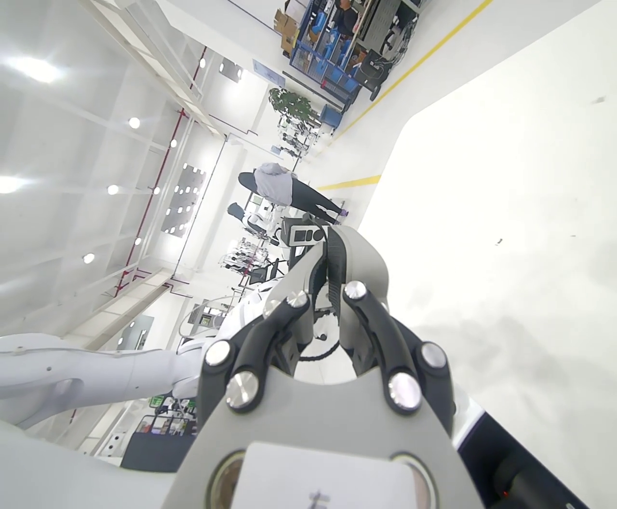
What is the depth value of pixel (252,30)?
3.78 metres
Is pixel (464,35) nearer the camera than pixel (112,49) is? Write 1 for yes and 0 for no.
1
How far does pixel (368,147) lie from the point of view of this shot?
2.92 metres
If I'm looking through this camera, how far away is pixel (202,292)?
6.46 metres
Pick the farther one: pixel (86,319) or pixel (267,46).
pixel (86,319)
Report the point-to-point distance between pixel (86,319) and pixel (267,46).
7.51 metres
